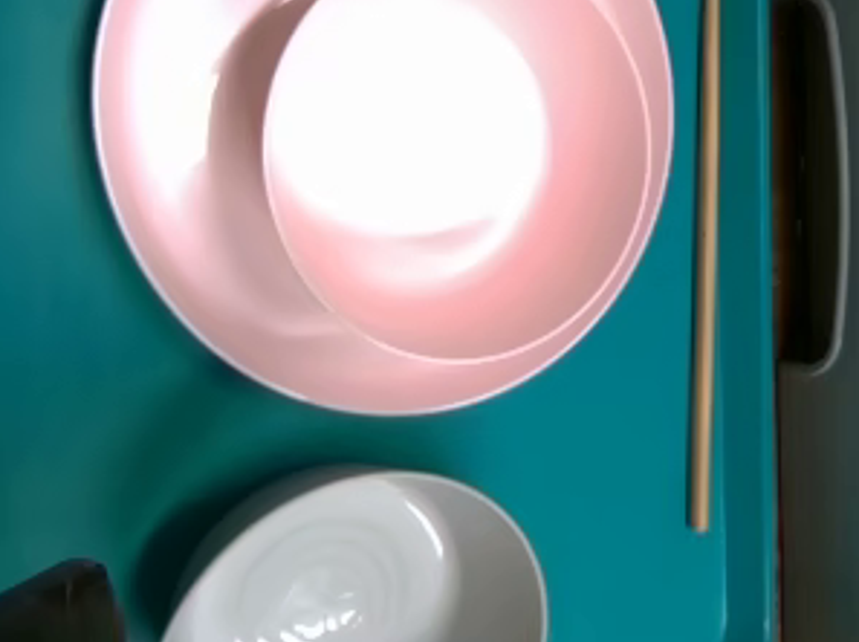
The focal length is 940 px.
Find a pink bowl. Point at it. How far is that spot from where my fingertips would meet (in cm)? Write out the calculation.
Where the fingertips would meet: pixel (563, 612), depth ~ 9.5 cm
Pink bowl: pixel (458, 163), depth ~ 31.2 cm
Forward = object depth - fingertip depth = 31.2 - 9.5 = 21.7 cm
Right of the fingertips ~ -3.7 cm
Down from the fingertips ~ -7.2 cm
Distance = sqrt(forward**2 + right**2 + down**2) = sqrt(21.7**2 + (-3.7)**2 + (-7.2)**2) = 23.2 cm
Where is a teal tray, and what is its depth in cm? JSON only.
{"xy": [59, 435], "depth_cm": 26.6}
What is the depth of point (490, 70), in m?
0.311
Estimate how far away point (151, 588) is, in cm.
28.5
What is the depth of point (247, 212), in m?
0.276
